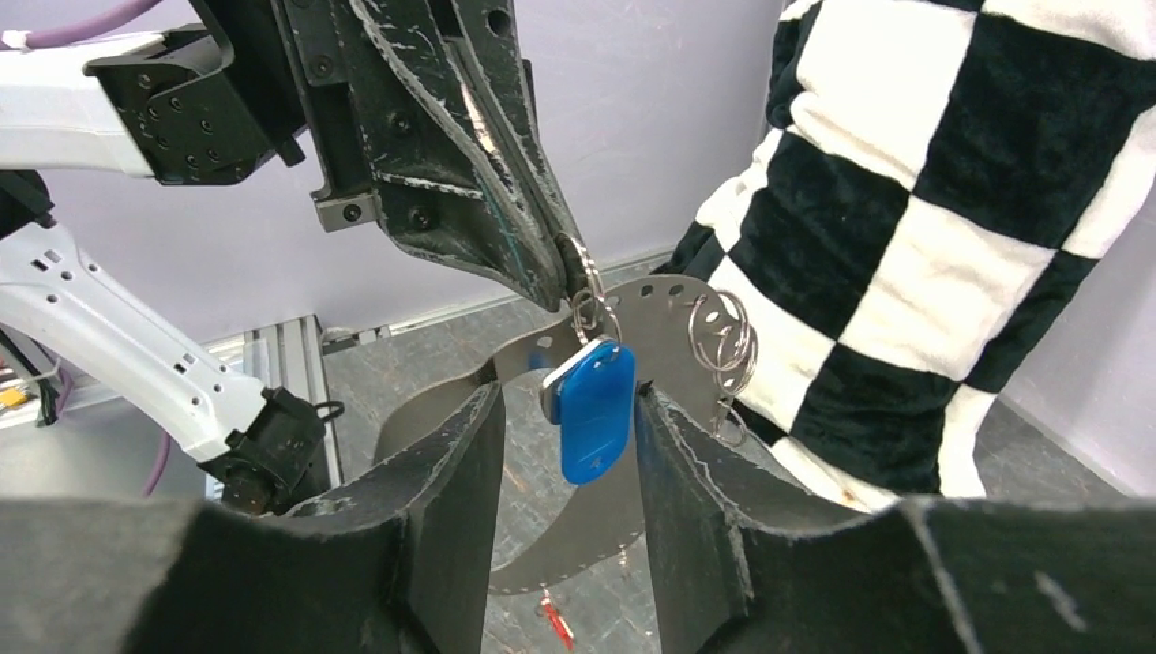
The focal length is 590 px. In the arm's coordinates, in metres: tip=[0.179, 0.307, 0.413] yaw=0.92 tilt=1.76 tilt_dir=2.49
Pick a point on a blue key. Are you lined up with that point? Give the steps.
Blue key: pixel (596, 410)
Spot straight below the gripper: (572, 516)
Error right in the image ≈ 0.006 m
Error up in the image ≈ -0.010 m (measured in the arm's xy plane; from this camera angle, the point appears above the landing spot)
Image right, in the arm's axes = (cos(yaw), sin(yaw)) = (cos(0.92), sin(0.92)) = (0.606, 0.796)
Image up, in the arm's axes = (-sin(yaw), cos(yaw)) = (-0.796, 0.606)
Move = error right · image right + error up · image up = 0.006 · (0.606, 0.796) + (-0.010) · (-0.796, 0.606) = (0.012, -0.001) m
New position = tip + move = (0.179, 0.307) + (0.012, -0.001) = (0.191, 0.306) m
Length of the move = √(0.012² + (-0.001)²) = 0.012 m
Lined up (within 0.02 m)? 0.012 < 0.02, so yes
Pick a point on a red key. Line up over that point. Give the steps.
Red key: pixel (552, 620)
Spot straight below the gripper: (572, 516)
Error right in the image ≈ -0.024 m
Error up in the image ≈ 0.115 m (measured in the arm's xy plane; from this camera angle, the point appears below the landing spot)
Image right, in the arm's axes = (cos(yaw), sin(yaw)) = (cos(0.92), sin(0.92)) = (0.606, 0.796)
Image up, in the arm's axes = (-sin(yaw), cos(yaw)) = (-0.796, 0.606)
Move = error right · image right + error up · image up = -0.024 · (0.606, 0.796) + 0.115 · (-0.796, 0.606) = (-0.106, 0.051) m
New position = tip + move = (0.179, 0.307) + (-0.106, 0.051) = (0.073, 0.358) m
Length of the move = √((-0.106)² + 0.051²) = 0.118 m
Lined up already (within 0.02 m)? 0.118 ≥ 0.02, so no
